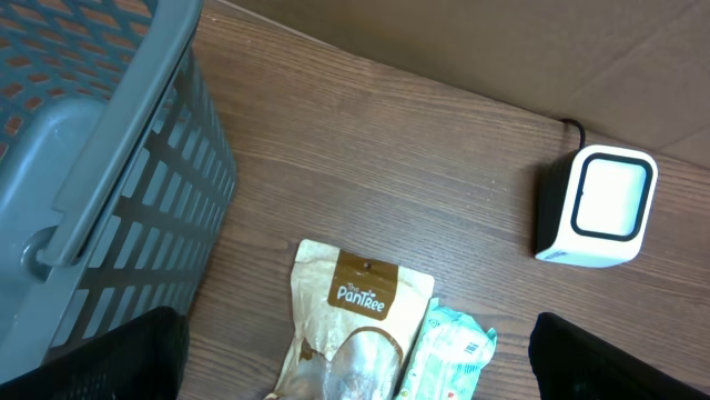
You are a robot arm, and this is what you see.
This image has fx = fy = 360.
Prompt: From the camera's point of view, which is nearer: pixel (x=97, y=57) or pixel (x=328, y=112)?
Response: pixel (x=97, y=57)

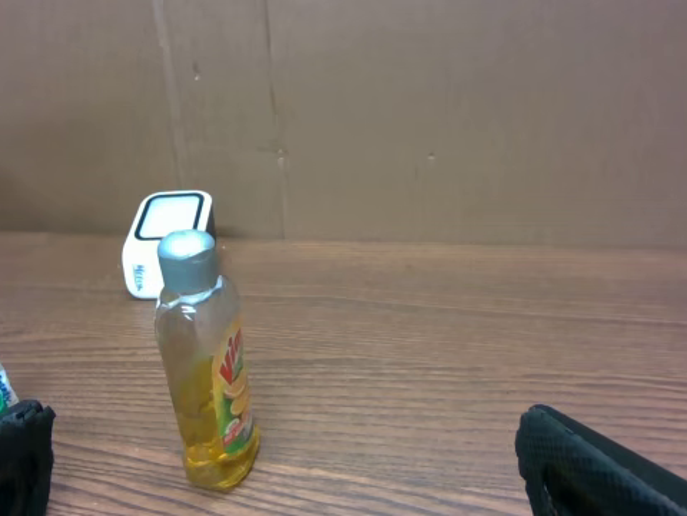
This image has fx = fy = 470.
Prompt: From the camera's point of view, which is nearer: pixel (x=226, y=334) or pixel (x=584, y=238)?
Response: pixel (x=226, y=334)

